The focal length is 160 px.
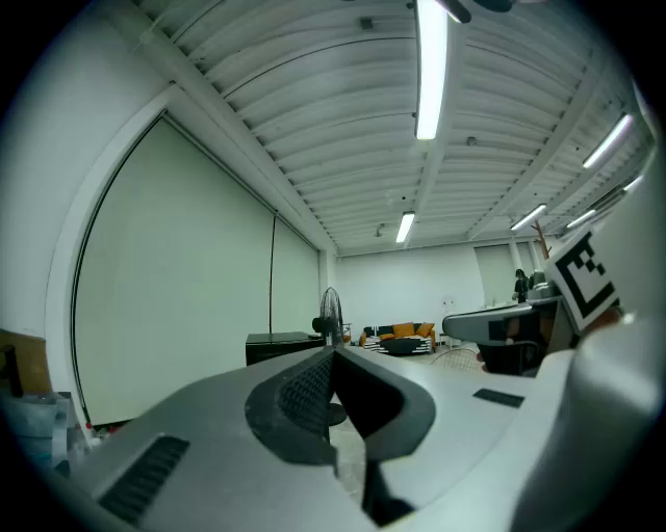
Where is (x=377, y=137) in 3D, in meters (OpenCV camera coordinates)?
(0.520, -1.467, 1.427)

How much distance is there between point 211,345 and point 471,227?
17.899 feet

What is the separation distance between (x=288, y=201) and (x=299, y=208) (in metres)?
0.304

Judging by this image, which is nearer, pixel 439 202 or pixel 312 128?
pixel 312 128

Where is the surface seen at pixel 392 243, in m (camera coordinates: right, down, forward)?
(1.756, -0.691, 4.256)

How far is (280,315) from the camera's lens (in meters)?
1.991

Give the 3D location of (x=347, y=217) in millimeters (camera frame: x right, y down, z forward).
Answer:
(325, -1014, 3065)

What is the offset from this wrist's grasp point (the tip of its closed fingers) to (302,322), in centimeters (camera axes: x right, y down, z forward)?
(-49.0, 87.4, 244.3)

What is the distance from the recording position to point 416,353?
296.1cm

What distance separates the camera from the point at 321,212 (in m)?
2.856

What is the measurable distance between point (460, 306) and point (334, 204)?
4.026m

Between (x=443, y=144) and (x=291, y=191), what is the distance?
2034 mm

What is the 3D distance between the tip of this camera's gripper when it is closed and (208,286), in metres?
1.406

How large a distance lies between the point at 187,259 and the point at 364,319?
13.127 feet

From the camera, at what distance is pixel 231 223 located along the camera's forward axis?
54.78 inches

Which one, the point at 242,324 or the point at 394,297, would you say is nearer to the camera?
the point at 242,324

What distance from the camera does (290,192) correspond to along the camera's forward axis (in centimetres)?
212.2

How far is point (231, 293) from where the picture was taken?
1.308 m

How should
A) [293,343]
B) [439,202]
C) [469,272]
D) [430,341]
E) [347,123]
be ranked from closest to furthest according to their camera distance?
[293,343] < [347,123] < [439,202] < [430,341] < [469,272]

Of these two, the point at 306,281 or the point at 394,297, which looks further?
the point at 394,297

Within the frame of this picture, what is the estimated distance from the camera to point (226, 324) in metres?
1.189

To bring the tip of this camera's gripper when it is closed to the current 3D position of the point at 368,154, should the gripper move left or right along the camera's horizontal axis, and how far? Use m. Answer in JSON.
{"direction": "right", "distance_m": 0.459}

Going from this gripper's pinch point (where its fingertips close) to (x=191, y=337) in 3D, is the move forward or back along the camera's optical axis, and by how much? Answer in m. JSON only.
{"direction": "forward", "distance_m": 0.758}

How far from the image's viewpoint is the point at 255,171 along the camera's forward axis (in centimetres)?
150.3

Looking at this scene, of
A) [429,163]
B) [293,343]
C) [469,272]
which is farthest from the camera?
[469,272]

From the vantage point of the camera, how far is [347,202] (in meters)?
2.584

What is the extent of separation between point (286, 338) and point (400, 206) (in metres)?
2.843
